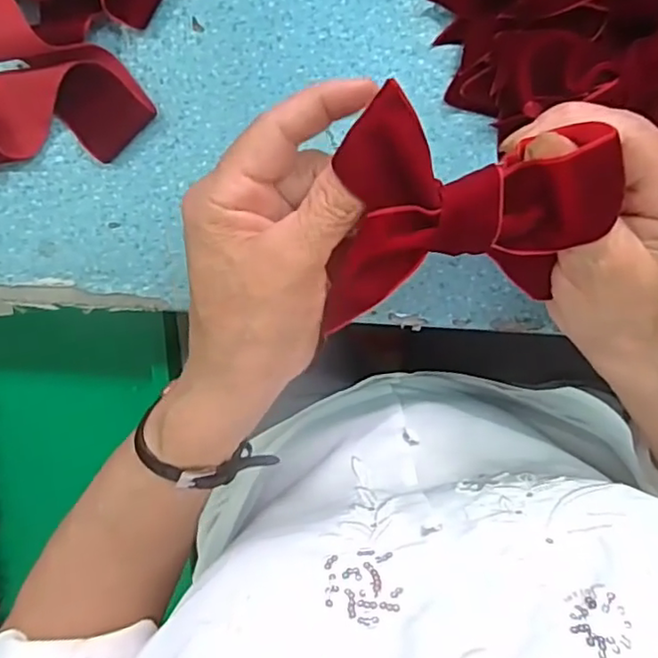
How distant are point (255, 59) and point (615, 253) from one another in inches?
7.86

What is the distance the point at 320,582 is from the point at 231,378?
0.279ft

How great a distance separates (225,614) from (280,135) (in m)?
0.180

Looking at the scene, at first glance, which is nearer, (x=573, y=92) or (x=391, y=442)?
(x=573, y=92)

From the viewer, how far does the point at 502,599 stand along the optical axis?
0.735 feet

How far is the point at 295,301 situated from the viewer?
9.08 inches

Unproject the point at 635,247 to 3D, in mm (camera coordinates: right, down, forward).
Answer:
(113, -30, 228)

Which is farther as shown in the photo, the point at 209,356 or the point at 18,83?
the point at 18,83

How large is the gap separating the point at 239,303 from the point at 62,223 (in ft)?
0.520

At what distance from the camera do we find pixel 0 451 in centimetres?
63.1

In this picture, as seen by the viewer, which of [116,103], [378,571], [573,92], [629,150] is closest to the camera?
[629,150]

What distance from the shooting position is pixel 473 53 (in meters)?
0.293

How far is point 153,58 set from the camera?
1.034ft

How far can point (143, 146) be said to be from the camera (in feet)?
1.057

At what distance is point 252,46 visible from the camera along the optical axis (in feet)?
1.023

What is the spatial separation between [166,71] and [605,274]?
23.4 cm

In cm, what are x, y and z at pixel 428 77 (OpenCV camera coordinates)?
(5.0, -12.7, 30.9)

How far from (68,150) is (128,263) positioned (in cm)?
6.7

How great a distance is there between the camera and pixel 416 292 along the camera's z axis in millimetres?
328

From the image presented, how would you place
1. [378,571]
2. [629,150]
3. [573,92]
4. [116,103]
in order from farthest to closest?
[116,103], [573,92], [378,571], [629,150]

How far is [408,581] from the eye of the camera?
239 mm

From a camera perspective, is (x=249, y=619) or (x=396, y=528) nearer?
(x=249, y=619)

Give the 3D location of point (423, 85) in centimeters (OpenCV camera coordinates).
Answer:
(4.8, -12.4, 31.0)
